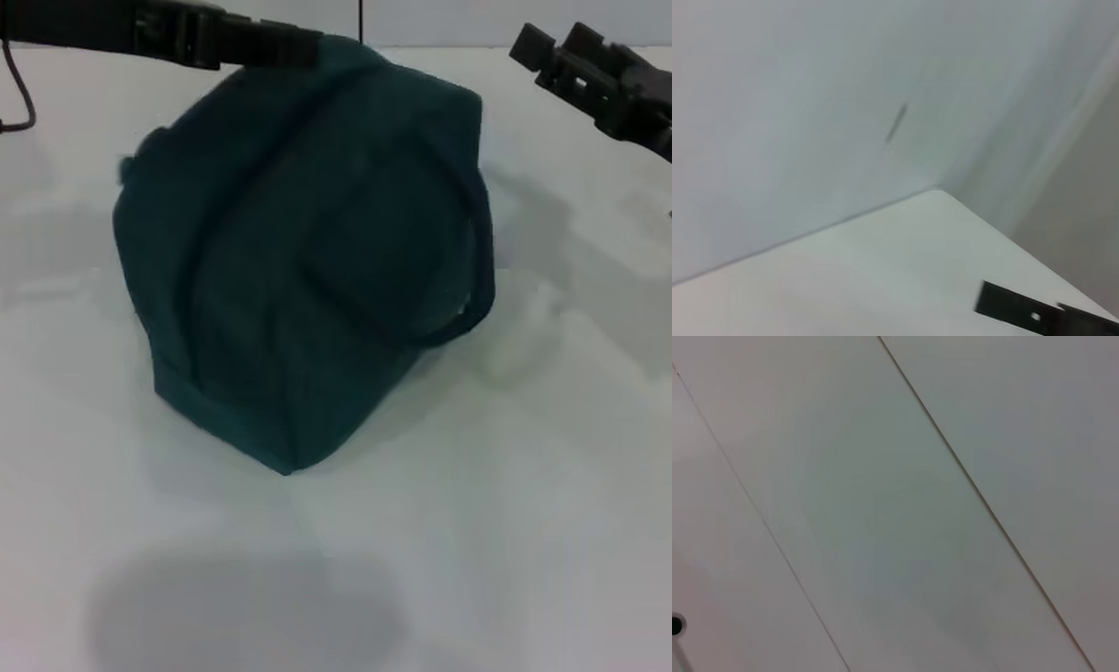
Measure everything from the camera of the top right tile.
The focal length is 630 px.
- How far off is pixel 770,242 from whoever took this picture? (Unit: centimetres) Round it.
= 58
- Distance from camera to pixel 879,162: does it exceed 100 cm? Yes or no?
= no
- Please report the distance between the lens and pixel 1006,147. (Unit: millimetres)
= 1003
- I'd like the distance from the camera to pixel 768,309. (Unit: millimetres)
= 520
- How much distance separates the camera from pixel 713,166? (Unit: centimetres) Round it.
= 43
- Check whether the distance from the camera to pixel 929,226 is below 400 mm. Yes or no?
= no
